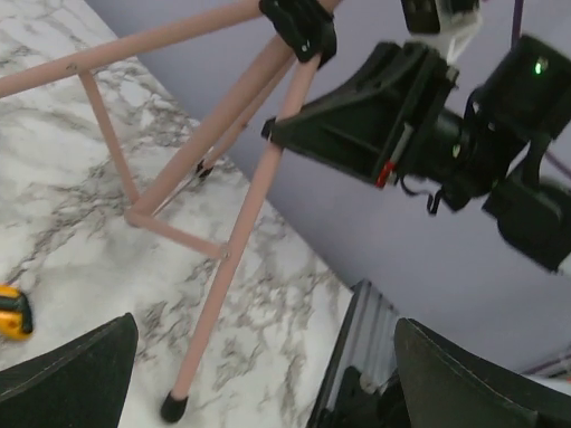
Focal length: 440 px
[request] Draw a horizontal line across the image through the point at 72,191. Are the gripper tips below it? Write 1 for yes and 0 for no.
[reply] 1
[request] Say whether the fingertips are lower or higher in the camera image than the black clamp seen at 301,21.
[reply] lower
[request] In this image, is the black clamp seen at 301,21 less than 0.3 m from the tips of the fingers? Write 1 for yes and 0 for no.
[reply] 1
